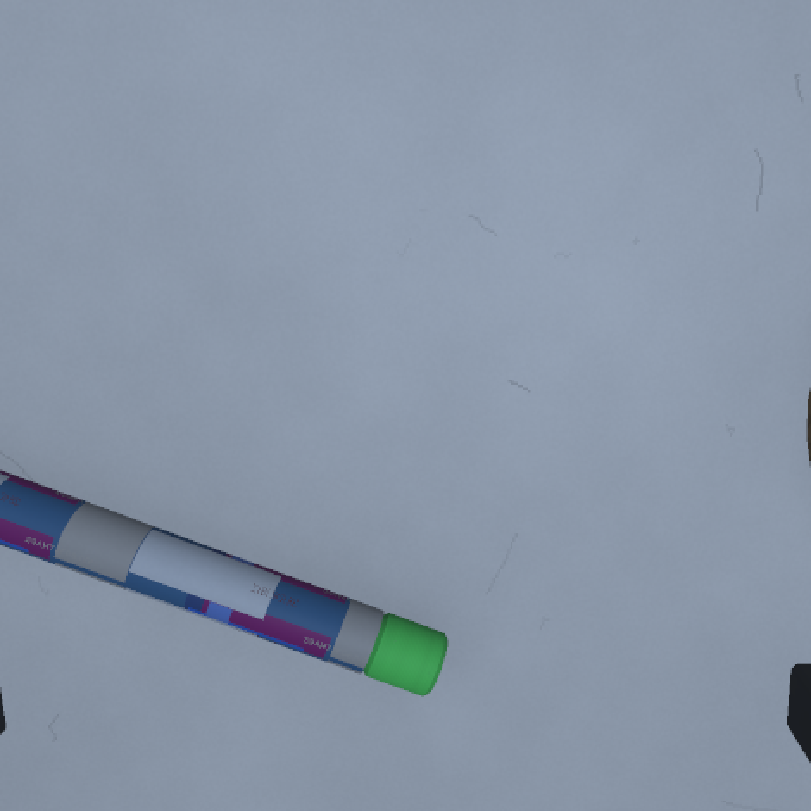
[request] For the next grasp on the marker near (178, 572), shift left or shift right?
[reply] left
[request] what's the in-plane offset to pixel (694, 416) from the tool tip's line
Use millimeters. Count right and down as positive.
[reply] 53, -13
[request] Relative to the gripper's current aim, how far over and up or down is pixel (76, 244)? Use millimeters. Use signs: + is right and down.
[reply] -68, -48
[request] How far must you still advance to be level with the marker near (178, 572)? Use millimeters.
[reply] 63
